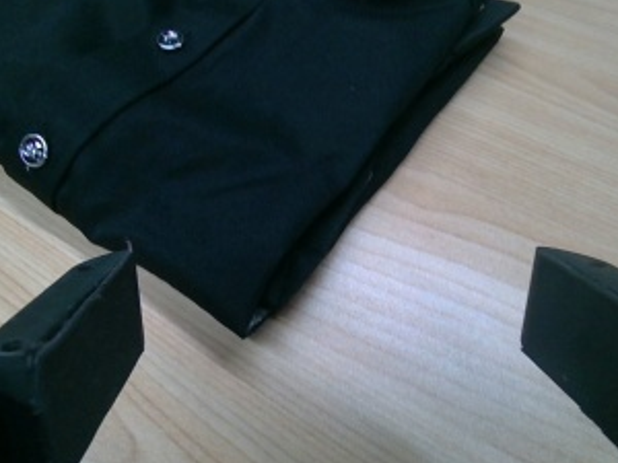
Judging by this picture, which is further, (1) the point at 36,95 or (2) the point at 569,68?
(2) the point at 569,68

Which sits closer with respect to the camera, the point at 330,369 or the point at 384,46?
the point at 330,369

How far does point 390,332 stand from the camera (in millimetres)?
145

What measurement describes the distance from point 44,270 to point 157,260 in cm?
4.5

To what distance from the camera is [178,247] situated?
0.461ft

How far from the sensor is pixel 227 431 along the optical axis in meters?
0.126

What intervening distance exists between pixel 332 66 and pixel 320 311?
0.325 ft

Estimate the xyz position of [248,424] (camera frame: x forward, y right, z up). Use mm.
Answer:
(127, -18, -56)

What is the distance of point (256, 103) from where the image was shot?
17.0cm

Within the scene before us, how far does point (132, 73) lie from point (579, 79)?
0.204 metres

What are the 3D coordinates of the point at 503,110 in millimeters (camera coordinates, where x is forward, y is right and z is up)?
(206, 87, 55)

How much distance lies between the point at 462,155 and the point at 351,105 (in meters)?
0.053

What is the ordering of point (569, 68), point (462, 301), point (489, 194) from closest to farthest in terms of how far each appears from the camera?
1. point (462, 301)
2. point (489, 194)
3. point (569, 68)

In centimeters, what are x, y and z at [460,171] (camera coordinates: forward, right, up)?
(18.4, 6.1, 2.4)

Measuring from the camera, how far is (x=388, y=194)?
17.5 centimetres

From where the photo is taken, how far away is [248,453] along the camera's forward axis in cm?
12.3

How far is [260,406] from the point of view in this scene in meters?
0.130

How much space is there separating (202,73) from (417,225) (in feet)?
0.331

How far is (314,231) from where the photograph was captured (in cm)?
15.2

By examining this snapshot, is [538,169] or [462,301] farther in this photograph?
[538,169]

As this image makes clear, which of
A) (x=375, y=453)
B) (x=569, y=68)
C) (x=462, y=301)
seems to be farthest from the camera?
(x=569, y=68)

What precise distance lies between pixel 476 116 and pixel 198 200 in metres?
0.130

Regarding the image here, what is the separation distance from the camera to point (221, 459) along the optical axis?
0.400 ft
